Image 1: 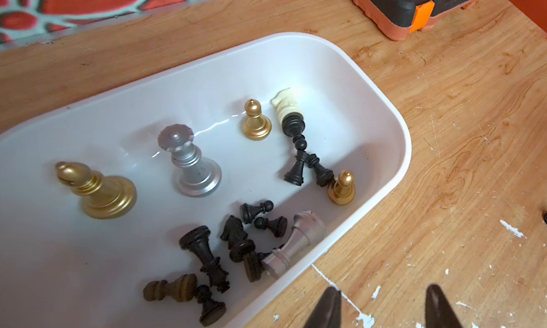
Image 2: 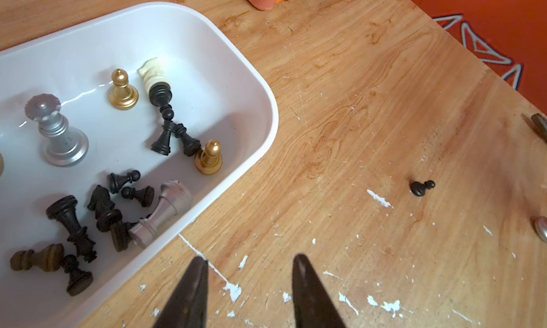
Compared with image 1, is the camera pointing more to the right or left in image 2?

right

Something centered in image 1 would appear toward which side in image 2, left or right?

left

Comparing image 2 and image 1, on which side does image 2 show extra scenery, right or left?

right

